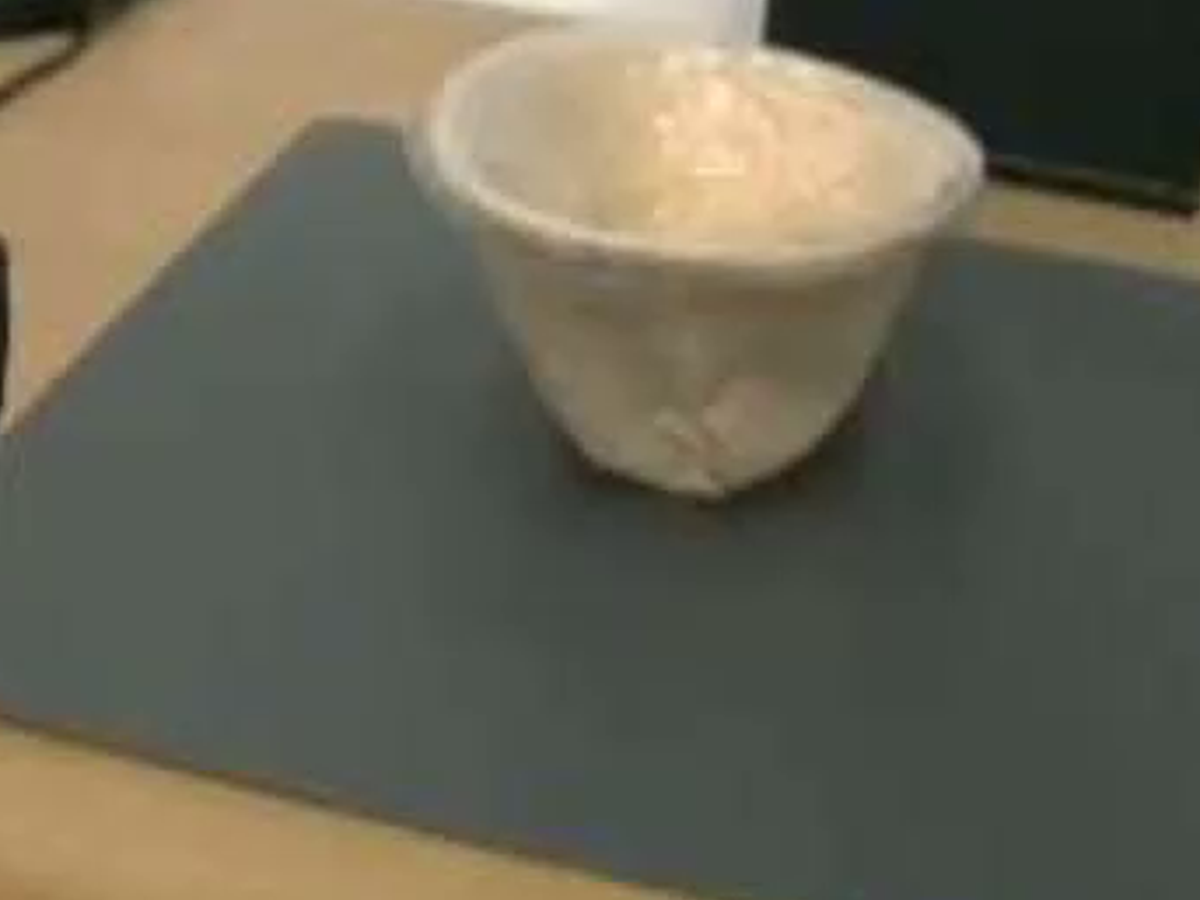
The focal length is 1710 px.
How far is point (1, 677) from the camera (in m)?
0.38
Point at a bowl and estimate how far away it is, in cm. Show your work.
Position in the image: (662, 267)
Edge pixels: (437, 96), (879, 352)
Size in pixels = sqrt((879 - 437)^2 + (352 - 96)^2) = 511 px
Physical size: about 13.4 cm
Distance = focal length * physical size / size in pixels = 1710 * 13.4 / 511 = 44.8 cm
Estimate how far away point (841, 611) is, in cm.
43.6
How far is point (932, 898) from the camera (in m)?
0.35
